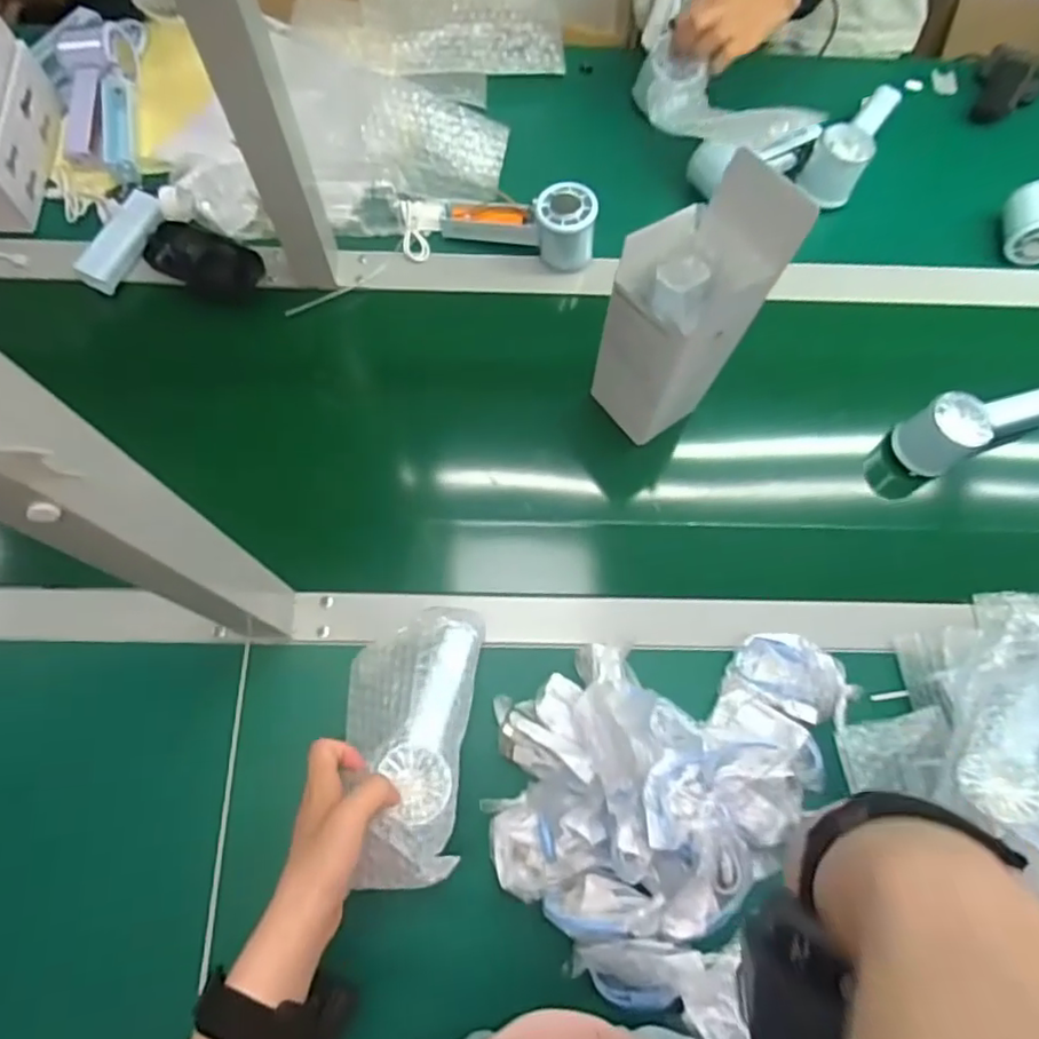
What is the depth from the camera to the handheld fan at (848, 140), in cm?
71.7
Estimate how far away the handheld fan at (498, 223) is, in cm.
67.2
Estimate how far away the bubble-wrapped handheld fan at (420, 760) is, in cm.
48.6
